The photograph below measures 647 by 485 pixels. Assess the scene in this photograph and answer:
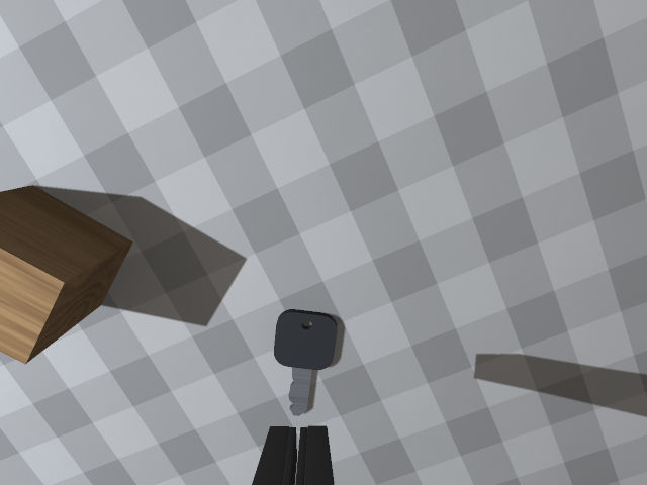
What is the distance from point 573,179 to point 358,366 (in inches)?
4.16

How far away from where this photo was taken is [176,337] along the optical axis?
16.9cm

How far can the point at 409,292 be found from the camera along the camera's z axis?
0.161 m

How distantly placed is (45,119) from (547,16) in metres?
0.171

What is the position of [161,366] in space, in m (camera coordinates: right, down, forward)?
(-0.066, 0.051, 0.173)

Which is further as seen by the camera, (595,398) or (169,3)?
(595,398)

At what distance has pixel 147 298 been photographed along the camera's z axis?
164 millimetres

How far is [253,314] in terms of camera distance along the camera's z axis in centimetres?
16.5

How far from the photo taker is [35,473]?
7.45 inches

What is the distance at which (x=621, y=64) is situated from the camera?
0.137 meters

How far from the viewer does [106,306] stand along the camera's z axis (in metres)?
0.166

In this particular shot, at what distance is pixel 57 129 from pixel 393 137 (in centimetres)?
11.8

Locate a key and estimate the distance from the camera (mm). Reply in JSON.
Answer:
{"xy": [303, 350], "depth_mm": 166}

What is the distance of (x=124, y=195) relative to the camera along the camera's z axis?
0.504 ft

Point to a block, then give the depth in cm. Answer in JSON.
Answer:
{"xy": [50, 269], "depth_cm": 11.9}

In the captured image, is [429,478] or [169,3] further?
[429,478]

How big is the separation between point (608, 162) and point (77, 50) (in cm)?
18.4

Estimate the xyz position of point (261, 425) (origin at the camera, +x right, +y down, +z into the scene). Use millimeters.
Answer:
(-26, 78, 179)
